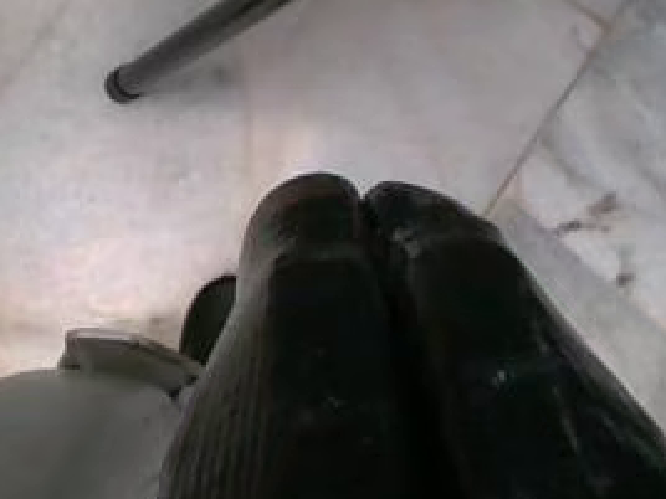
Measured from the camera, the closer of the spot at pixel (428, 358) and the spot at pixel (167, 197) is the spot at pixel (428, 358).
The spot at pixel (180, 306) sits 66.7cm from the camera.
The spot at pixel (637, 125) sits 68.3cm from the camera.
The distance from the camera to the spot at pixel (190, 40) comes out to 51.3cm.
